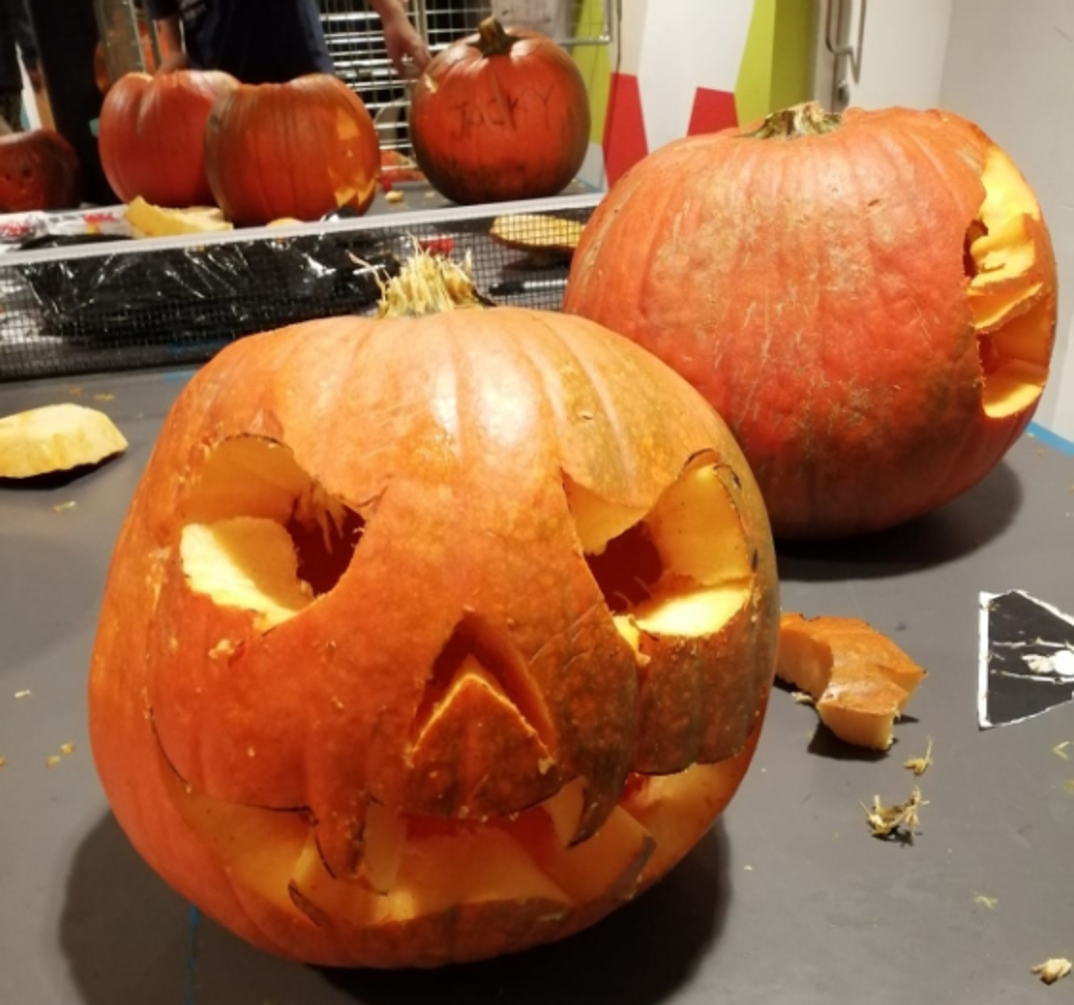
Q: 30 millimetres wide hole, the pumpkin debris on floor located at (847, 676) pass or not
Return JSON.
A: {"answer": false}
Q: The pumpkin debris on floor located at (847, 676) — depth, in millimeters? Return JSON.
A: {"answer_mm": 825}
